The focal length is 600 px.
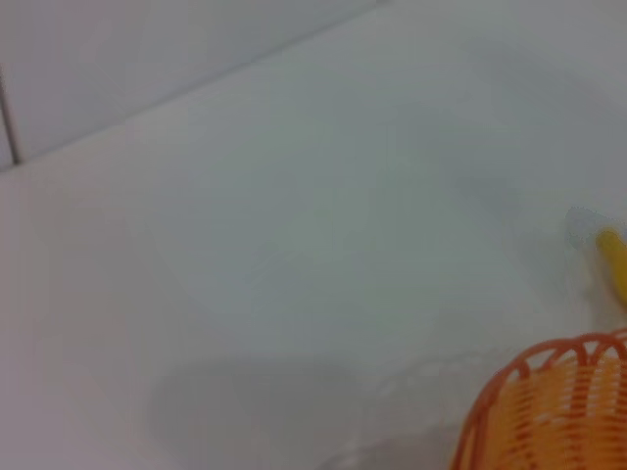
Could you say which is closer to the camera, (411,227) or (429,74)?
(411,227)

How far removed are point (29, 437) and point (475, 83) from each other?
0.43 meters

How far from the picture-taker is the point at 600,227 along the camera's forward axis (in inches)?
16.68

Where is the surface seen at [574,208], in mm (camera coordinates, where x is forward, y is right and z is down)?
(434, 193, -21)

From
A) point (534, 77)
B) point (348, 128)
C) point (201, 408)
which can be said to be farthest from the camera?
point (534, 77)

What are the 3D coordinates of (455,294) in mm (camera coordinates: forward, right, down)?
(364, 90, 34)

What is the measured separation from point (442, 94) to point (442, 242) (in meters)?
0.17

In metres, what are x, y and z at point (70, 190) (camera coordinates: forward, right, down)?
(0.371, -0.146, -0.029)

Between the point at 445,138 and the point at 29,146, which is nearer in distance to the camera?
the point at 29,146

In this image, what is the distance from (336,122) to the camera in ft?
1.50

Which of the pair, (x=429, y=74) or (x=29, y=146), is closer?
(x=29, y=146)

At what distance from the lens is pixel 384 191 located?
415mm

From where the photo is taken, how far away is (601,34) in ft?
2.03

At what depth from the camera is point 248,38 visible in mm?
456

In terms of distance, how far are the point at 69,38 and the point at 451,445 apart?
11.83 inches

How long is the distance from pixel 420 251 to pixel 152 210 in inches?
6.74

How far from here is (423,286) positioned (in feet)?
1.19

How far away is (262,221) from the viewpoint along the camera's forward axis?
14.93 inches

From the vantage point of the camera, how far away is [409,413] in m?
0.31

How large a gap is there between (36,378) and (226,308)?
9.9 cm

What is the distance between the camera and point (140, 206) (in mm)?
372

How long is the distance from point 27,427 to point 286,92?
0.994ft

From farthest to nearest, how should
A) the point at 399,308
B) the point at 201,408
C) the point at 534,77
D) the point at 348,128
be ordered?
the point at 534,77, the point at 348,128, the point at 399,308, the point at 201,408
